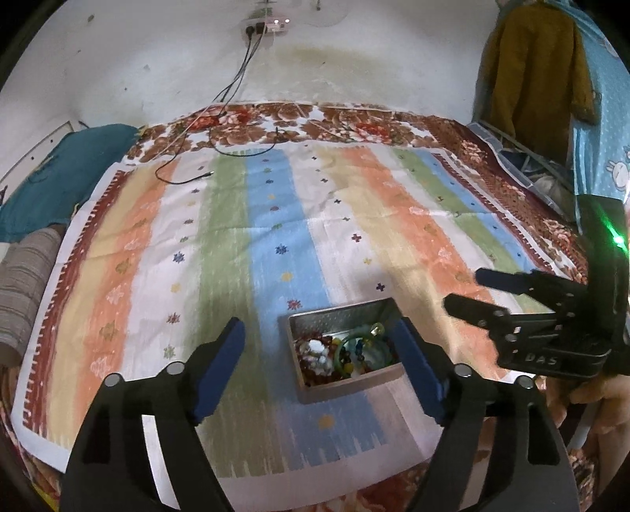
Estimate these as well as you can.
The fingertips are 18.5 centimetres off the bed.
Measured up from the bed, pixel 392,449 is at 1.5 centimetres.
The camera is 30.5 centimetres above the bed.
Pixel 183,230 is 0.0 centimetres above the bed.
